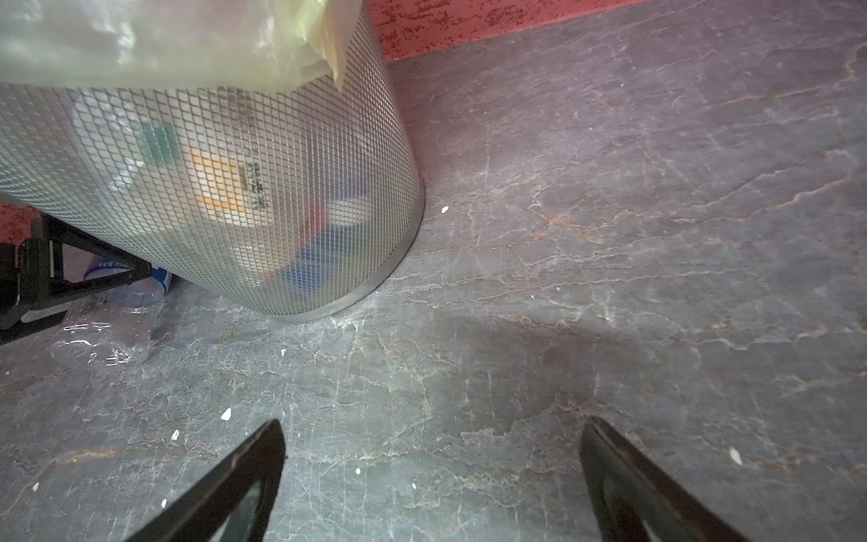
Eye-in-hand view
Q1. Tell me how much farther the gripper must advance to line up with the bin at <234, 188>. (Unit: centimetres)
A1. 9 centimeters.

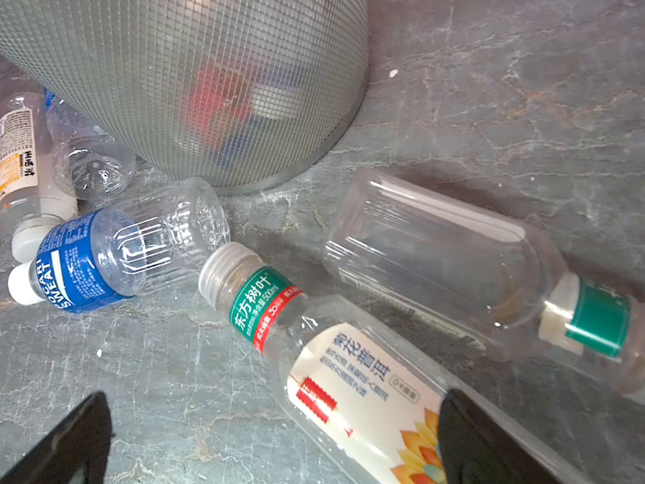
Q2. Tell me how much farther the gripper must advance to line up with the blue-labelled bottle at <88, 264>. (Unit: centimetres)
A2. 14 centimeters.

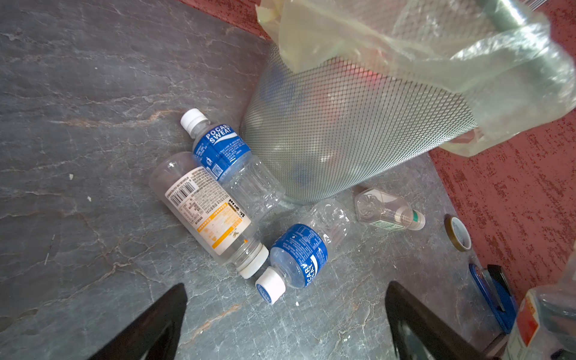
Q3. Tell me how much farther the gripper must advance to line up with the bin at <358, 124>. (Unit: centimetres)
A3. 13 centimeters.

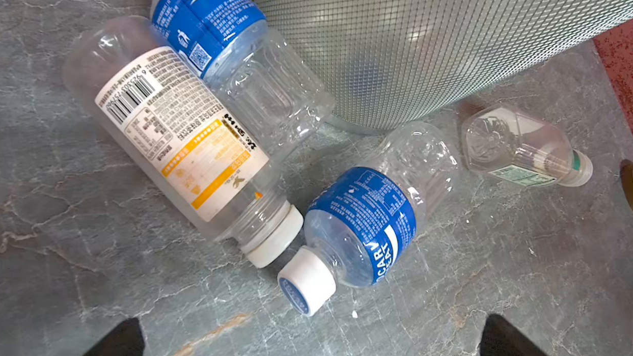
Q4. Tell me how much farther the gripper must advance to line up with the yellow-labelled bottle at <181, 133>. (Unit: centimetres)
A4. 10 centimeters.

